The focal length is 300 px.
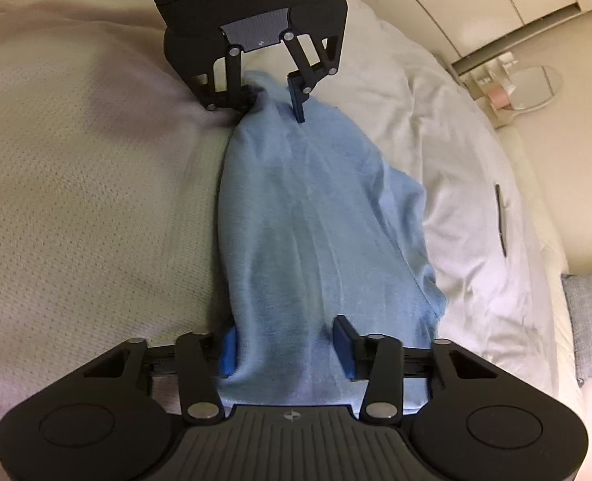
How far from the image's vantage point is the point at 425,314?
0.216m

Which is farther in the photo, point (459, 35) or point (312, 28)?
point (459, 35)

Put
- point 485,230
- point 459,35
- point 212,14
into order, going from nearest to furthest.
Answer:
point 212,14
point 485,230
point 459,35

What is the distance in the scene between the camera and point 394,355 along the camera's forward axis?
0.079 metres

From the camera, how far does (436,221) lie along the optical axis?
0.361 metres

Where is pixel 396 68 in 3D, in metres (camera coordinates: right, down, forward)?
(0.202, -0.346, 0.502)

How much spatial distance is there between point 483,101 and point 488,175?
4.543ft

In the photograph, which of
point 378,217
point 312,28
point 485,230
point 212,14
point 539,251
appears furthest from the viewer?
point 539,251

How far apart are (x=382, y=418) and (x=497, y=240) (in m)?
0.488

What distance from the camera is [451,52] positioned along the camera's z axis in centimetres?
153.2

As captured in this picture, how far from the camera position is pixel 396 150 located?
0.352 metres

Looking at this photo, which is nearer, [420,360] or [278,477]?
[278,477]

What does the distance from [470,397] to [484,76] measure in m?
2.151

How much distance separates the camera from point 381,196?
0.258 metres

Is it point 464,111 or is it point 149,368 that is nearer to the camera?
point 149,368

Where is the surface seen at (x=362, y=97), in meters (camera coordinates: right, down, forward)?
(0.086, -0.186, 0.348)

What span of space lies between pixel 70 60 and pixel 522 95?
1999mm

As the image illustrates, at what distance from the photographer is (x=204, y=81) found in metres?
0.184

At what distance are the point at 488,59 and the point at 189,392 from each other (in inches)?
90.43

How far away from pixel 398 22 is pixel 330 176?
1895 mm

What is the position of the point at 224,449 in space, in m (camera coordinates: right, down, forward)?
(-0.013, 0.037, 0.043)

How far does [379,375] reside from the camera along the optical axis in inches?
2.72

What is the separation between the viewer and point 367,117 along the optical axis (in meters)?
0.334
